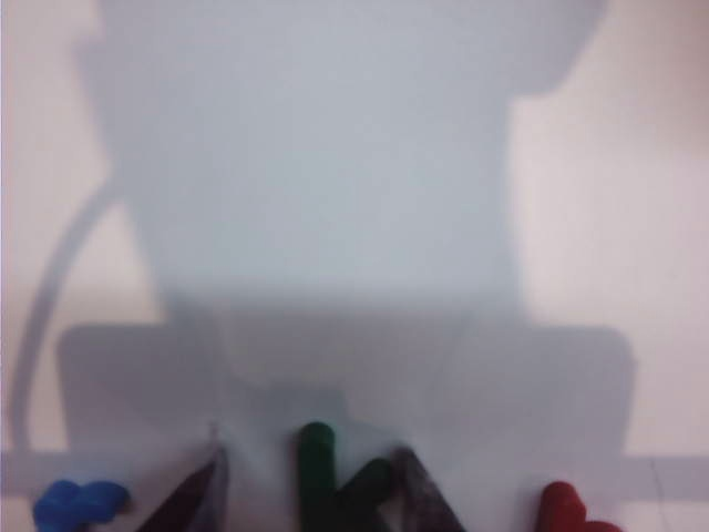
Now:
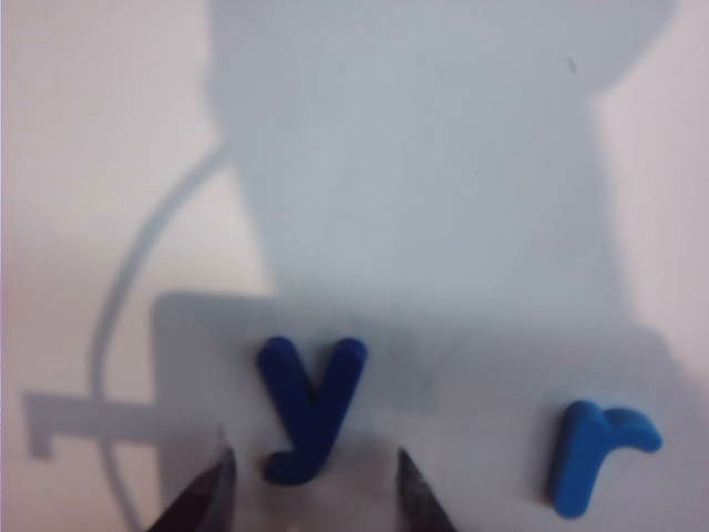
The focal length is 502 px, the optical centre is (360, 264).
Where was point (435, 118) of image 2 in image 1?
out of view
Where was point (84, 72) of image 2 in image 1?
out of view
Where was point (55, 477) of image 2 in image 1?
out of view
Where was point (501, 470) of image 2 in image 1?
out of view
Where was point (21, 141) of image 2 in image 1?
out of view
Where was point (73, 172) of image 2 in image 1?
out of view
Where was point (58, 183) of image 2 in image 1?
out of view
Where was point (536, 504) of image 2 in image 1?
out of view
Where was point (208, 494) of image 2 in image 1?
on the gripper
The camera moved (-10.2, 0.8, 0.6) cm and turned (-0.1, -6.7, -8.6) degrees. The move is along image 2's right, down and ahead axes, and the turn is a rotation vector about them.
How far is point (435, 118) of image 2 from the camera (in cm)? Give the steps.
Same point in image 1: out of view, so can't triangulate
Depth: about 9.4 cm
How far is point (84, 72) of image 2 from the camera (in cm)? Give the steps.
Same point in image 1: out of view, so can't triangulate
Depth: about 10.1 cm
